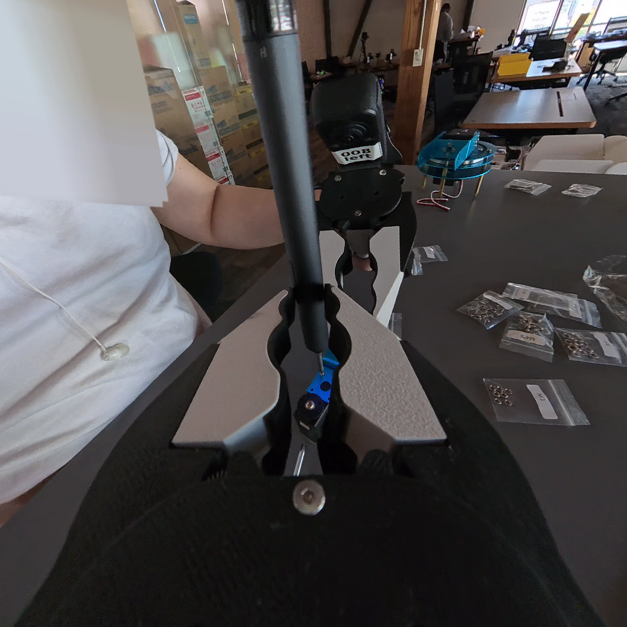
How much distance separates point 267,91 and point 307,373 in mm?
230

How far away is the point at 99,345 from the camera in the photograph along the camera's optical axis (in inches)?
9.39

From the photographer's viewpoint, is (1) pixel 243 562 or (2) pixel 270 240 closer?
(1) pixel 243 562

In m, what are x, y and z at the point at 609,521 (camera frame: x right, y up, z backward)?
(0.187, -0.132, -0.167)

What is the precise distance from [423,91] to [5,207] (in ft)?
12.36

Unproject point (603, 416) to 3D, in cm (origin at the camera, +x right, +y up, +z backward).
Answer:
(22.9, -8.2, -20.9)

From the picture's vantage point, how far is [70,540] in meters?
0.05

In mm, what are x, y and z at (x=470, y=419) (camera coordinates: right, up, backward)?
(41, -28, -69)

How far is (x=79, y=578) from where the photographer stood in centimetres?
4.4

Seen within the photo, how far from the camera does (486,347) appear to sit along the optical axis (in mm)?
266

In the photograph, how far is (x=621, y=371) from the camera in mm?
233

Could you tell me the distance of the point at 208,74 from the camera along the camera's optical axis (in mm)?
2343

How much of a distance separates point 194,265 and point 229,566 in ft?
5.46

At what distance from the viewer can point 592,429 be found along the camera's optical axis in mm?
204

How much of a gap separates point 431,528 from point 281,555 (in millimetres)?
26

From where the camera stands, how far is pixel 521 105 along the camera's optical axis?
213.6 cm

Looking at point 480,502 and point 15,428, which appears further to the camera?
point 15,428

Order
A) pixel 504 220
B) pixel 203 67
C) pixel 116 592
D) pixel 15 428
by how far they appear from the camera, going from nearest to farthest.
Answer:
pixel 116 592 < pixel 15 428 < pixel 504 220 < pixel 203 67

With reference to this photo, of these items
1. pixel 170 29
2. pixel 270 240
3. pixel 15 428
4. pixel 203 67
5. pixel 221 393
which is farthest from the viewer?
pixel 203 67

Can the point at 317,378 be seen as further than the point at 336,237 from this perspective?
No

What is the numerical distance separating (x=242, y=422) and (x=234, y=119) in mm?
3402

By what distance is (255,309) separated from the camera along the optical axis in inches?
13.68

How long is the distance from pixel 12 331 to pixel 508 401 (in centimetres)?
40.1
